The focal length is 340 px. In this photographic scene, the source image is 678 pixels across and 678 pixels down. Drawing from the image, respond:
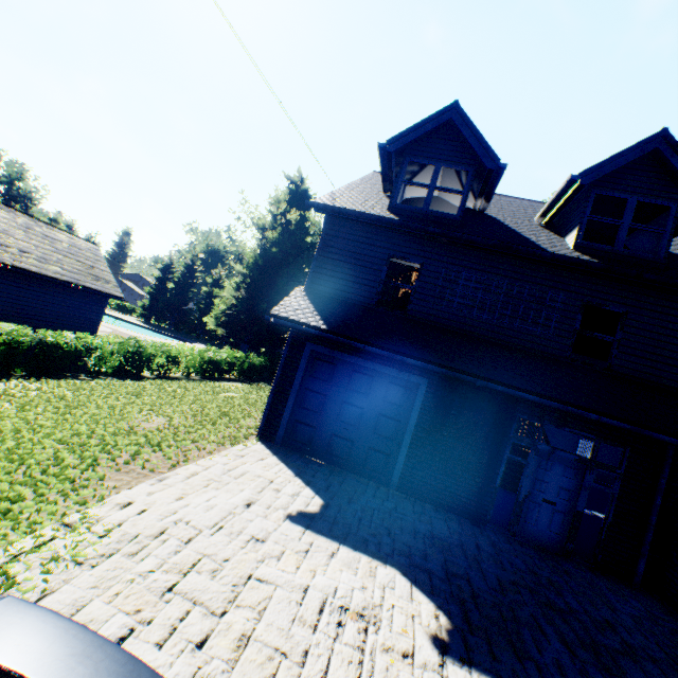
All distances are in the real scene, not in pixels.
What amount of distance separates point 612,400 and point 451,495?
4199 mm

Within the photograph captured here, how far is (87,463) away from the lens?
5.54 metres

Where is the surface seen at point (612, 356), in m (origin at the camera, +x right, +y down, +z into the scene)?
(6.63, 0.42, 8.21)

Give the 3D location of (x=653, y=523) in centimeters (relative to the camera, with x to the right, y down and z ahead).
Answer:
(699, 412, 755)

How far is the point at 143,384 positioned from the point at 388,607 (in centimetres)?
1371

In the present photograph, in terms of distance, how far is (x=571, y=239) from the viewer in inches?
356

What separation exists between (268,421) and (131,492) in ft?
15.5

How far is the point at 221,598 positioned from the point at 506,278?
885cm

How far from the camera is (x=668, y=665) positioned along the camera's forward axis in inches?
195

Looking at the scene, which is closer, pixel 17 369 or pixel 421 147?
pixel 421 147

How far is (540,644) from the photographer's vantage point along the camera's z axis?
178 inches

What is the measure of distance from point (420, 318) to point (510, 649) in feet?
21.8

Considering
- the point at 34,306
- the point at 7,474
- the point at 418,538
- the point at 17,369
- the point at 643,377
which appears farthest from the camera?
the point at 34,306

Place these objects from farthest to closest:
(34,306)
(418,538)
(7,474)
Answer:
(34,306)
(418,538)
(7,474)

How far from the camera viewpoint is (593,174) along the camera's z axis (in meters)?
8.46

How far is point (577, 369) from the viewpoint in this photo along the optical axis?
8.16 m

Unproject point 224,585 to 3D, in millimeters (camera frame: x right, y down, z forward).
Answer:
(-1321, 2831, 3896)

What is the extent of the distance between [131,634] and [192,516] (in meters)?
1.84

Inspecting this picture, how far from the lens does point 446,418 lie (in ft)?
28.7

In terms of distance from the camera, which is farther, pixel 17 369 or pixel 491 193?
pixel 17 369

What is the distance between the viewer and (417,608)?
4473 mm

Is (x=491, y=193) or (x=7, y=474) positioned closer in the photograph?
(x=7, y=474)

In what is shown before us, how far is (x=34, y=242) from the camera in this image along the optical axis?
47.8 feet
